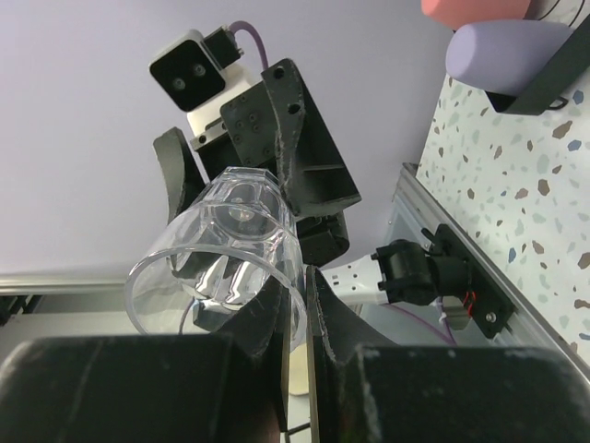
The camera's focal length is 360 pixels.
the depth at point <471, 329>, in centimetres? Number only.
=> 55
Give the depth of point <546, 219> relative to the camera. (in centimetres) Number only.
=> 43
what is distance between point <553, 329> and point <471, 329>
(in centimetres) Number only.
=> 14
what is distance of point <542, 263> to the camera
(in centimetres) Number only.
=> 43
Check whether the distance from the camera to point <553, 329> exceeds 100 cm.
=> nope
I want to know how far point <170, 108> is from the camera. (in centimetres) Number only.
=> 64
